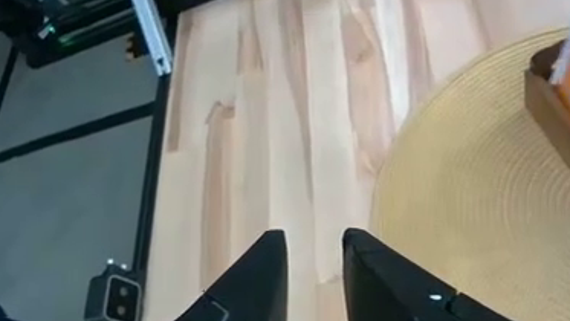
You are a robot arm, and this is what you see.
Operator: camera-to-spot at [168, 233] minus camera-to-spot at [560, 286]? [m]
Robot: 0.17 meters
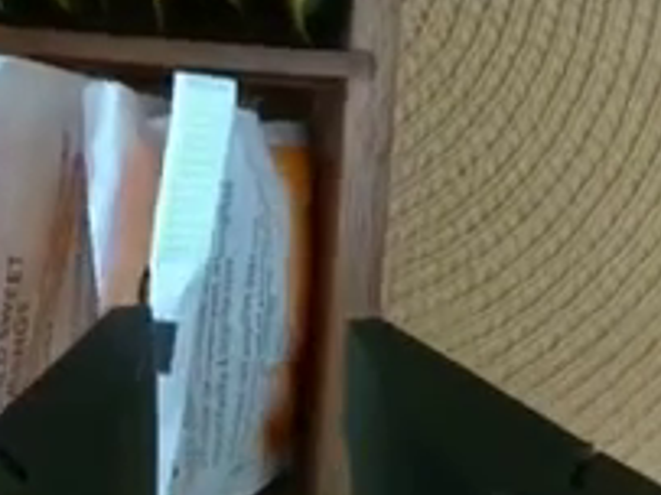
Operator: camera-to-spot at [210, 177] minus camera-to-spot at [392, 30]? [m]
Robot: -0.05 meters
